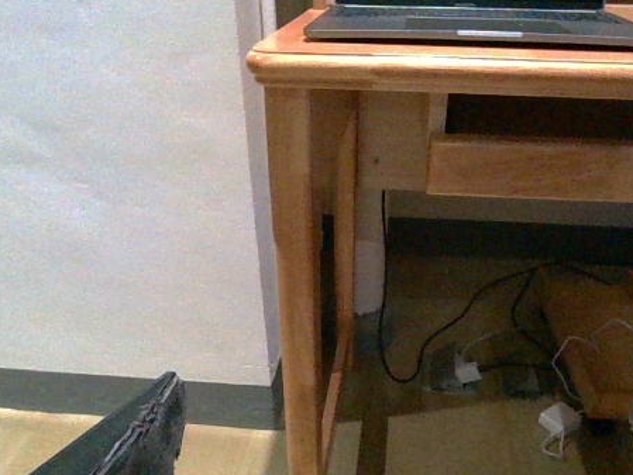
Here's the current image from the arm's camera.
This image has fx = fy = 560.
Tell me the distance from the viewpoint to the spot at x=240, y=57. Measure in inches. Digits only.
28.8
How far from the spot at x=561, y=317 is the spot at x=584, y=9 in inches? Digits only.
30.0
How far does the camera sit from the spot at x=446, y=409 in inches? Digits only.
42.5
